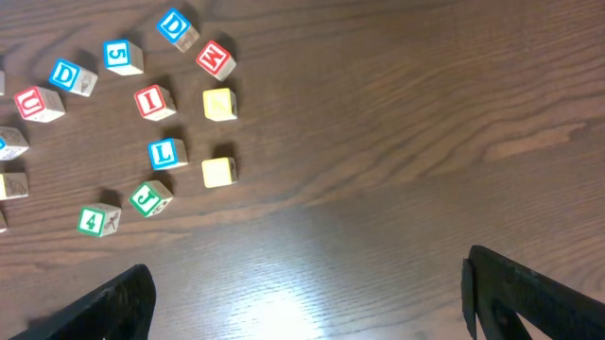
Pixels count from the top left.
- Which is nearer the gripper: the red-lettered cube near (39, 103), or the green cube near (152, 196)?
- The green cube.
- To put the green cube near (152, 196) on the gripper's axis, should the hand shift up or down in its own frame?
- Down.
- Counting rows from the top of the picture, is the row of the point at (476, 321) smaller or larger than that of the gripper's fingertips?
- Larger.
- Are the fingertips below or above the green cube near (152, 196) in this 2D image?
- Below.
